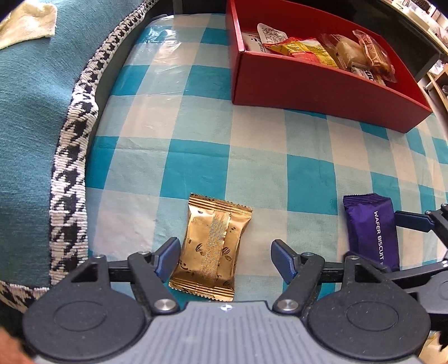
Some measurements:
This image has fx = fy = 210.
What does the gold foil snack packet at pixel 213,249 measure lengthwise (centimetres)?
about 7.6 cm
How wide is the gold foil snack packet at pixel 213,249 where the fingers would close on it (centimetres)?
about 4.1 cm
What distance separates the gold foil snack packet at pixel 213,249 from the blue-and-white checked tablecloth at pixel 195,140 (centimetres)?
about 9.8 cm
